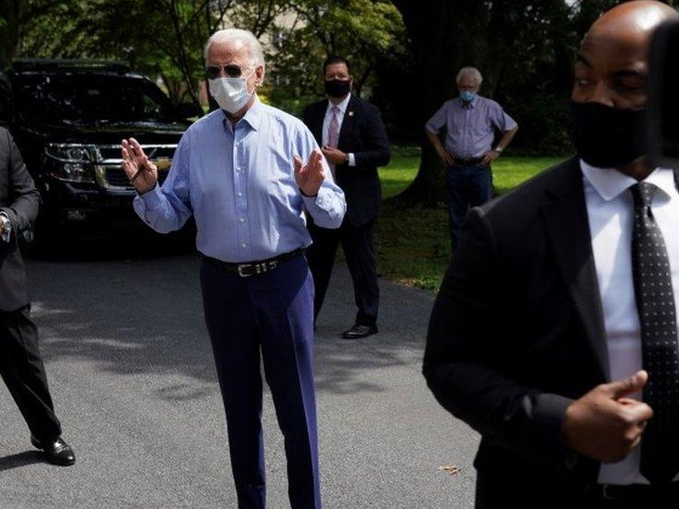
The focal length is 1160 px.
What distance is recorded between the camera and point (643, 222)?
2.29m

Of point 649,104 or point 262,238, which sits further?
point 262,238

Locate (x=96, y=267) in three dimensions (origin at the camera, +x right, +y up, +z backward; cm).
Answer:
(-252, -13, -1204)

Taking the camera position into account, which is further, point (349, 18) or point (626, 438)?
point (349, 18)

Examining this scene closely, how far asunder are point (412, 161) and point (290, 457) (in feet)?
77.6

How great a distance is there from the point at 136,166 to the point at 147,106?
32.3 ft

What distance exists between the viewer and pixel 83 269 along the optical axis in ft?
39.2

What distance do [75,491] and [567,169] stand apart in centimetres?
368

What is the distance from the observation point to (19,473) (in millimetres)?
5671

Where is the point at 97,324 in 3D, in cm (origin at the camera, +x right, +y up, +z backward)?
(-190, -55, -912)

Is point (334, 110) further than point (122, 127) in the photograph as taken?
No

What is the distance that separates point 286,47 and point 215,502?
21860mm

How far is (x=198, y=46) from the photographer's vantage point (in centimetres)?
2067

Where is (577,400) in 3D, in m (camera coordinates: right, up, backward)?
(0.44, -0.27, -2.18)

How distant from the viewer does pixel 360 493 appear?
532 centimetres

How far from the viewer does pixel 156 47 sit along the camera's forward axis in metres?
20.5

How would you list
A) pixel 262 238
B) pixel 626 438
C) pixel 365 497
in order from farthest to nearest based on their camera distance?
pixel 365 497
pixel 262 238
pixel 626 438

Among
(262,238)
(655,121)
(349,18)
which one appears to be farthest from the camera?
(349,18)

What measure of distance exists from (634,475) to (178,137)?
1082 cm

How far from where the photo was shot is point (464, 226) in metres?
2.35

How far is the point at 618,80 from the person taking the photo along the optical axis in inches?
86.8

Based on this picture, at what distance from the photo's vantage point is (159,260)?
12380mm

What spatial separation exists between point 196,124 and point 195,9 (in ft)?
52.3
